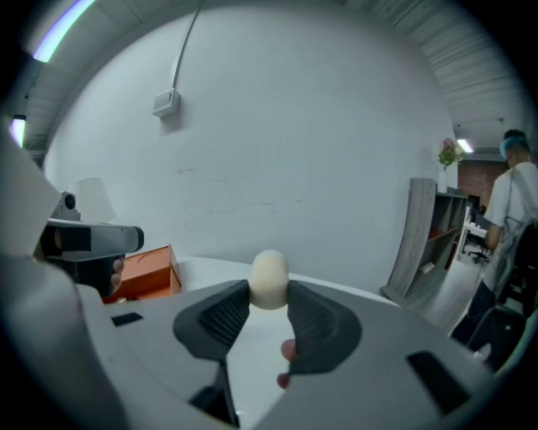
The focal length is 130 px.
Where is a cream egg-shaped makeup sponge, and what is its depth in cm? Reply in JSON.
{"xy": [270, 275], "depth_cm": 8.7}
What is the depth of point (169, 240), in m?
0.418
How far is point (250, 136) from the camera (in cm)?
35.3
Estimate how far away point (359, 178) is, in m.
0.396
